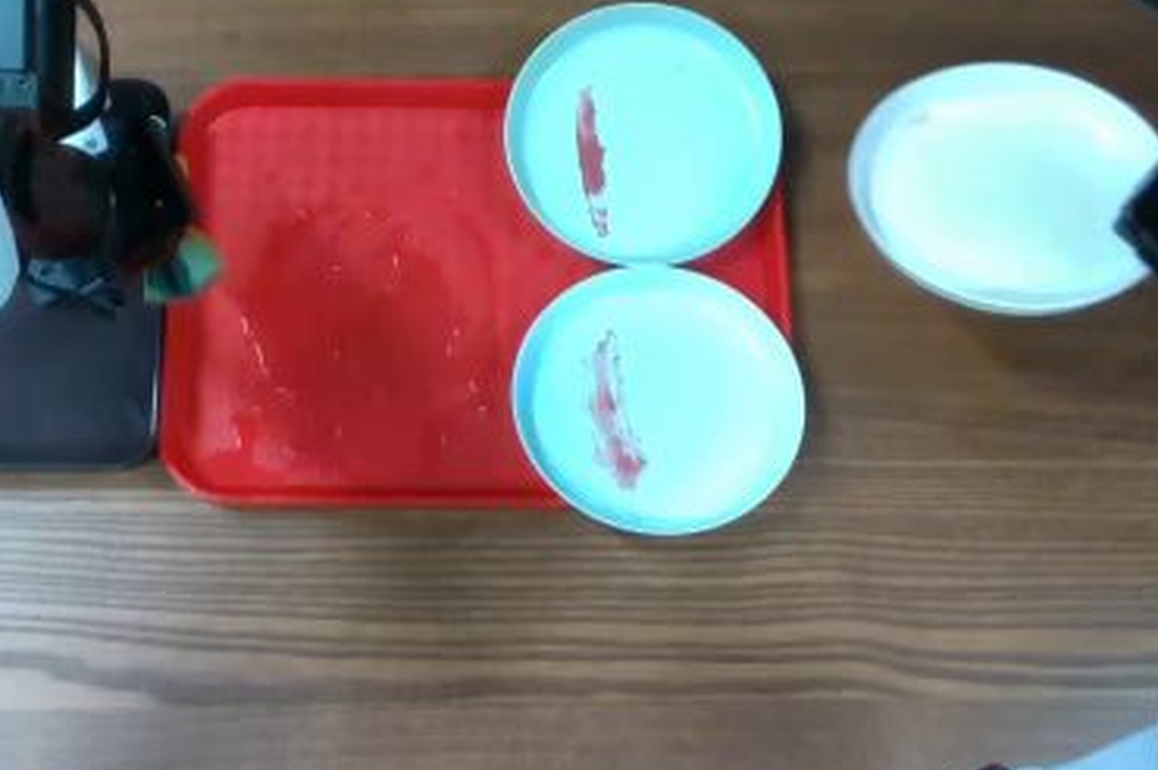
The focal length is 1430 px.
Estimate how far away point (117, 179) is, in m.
0.737
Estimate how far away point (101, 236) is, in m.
0.722
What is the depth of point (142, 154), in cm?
75.3
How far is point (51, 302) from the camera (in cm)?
76.5
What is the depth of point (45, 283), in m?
0.765
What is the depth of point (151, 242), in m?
0.752
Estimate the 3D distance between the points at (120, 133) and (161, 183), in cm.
3.6
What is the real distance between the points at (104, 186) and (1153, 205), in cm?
53.2
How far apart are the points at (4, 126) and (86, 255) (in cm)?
15.1
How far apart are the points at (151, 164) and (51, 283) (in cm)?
8.4
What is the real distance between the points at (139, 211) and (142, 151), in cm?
3.1
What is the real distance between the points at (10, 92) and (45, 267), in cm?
14.6
